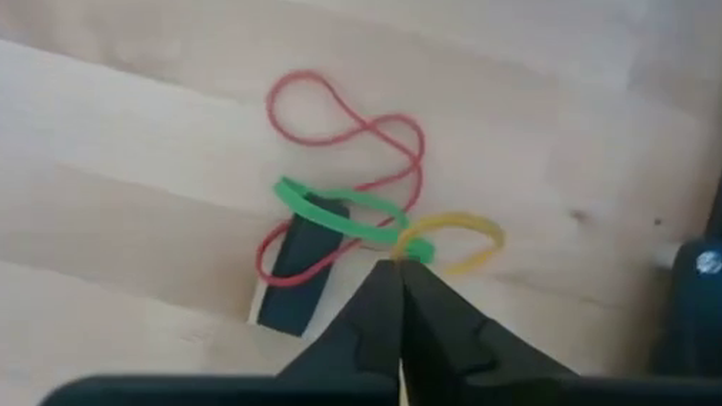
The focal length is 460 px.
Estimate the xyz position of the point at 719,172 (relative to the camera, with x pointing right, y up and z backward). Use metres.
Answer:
(0.163, 0.014, -0.213)

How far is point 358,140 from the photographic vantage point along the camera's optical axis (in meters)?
0.20

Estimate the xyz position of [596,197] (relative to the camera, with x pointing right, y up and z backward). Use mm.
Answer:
(106, 2, -210)

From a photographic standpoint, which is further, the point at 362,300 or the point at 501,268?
the point at 501,268

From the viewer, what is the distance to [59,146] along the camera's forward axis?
0.646 ft

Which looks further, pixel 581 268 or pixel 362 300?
pixel 581 268

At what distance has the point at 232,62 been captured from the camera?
0.20 meters

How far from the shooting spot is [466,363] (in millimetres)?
61

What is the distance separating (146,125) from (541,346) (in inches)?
7.90

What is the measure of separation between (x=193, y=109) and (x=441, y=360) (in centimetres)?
17.0

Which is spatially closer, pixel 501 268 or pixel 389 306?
pixel 389 306

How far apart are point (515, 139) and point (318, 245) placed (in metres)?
0.10

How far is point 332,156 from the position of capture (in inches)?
8.01

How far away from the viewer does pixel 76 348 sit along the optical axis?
0.20 metres

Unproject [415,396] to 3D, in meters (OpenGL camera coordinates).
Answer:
(0.010, -0.035, -0.082)

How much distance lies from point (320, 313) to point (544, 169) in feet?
0.39

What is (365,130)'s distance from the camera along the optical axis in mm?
204

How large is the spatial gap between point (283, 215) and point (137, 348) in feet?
0.29

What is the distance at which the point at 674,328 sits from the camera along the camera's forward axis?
188 mm

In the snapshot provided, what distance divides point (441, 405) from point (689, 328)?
17.0 centimetres

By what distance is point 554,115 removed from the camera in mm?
208
